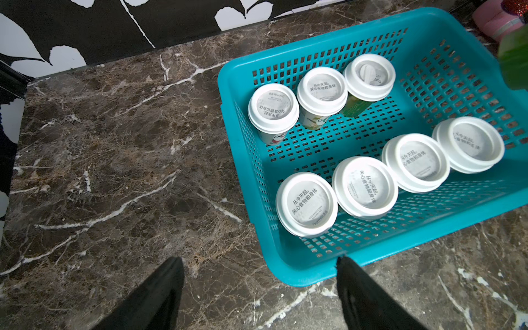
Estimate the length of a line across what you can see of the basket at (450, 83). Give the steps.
Physical size ≈ 27.1 cm
Edges: (352, 27), (414, 246)
Size in pixels = sqrt((414 - 352)^2 + (246 - 27)^2) = 228 px
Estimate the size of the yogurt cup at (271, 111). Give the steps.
Physical size ≈ 7.1 cm
Edges: (257, 129), (290, 89)
Size in pixels = sqrt((290 - 257)^2 + (129 - 89)^2) = 52 px
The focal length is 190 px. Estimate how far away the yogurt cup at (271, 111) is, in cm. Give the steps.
Distance = focal length * physical size / size in pixels = 190 * 7.1 / 52 = 25.9 cm
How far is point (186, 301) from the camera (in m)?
0.25
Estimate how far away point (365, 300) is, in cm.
6.9
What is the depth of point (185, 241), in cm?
27.7
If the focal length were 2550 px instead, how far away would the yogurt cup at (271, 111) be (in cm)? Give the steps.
Distance = focal length * physical size / size in pixels = 2550 * 7.1 / 52 = 348.2 cm
